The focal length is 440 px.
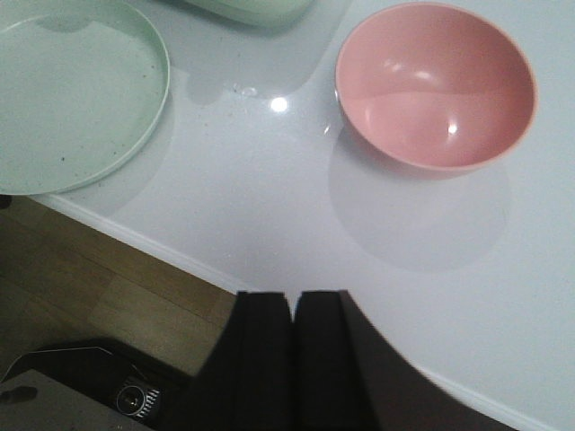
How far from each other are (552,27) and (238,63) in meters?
0.28

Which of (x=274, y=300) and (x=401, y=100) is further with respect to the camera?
(x=401, y=100)

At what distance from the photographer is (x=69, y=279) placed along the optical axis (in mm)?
1077

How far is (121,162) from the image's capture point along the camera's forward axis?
0.31 meters

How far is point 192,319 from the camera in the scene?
3.433 ft

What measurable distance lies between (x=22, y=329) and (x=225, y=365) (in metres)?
1.15

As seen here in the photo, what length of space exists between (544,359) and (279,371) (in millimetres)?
282

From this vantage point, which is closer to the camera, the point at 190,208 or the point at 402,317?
the point at 402,317

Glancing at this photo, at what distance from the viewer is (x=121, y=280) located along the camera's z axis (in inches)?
42.39

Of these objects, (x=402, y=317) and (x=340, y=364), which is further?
(x=402, y=317)

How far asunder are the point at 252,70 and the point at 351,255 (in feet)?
0.57

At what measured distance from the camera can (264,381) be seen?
7.7cm

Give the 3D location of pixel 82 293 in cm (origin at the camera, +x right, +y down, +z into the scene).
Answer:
(-48.4, 21.0, 106.5)

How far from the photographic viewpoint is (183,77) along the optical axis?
0.36m

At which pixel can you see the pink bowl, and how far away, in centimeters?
(436, 85), 35.2 centimeters

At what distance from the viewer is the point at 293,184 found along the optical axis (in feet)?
1.10

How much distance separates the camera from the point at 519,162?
343 millimetres

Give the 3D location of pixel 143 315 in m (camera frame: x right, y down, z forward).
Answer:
(-0.333, 0.260, 1.048)
